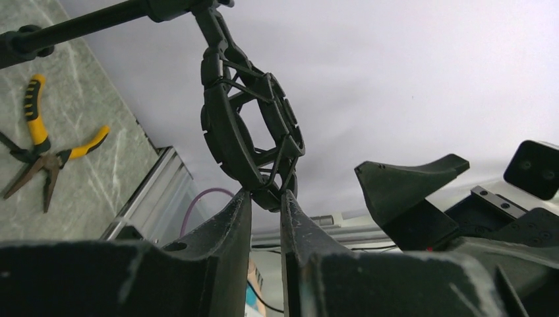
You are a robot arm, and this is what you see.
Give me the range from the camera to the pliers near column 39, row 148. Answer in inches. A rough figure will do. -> 13 in or so.
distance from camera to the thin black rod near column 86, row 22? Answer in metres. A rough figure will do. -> Looks like 0.17 m.
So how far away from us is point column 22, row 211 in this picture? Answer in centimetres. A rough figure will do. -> Point column 22, row 211 sits about 31 cm away.
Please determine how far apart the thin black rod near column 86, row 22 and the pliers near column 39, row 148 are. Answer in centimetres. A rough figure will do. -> It comes to 24 cm.
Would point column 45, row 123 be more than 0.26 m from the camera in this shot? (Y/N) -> Y
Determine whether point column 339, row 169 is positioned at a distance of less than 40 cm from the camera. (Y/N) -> N
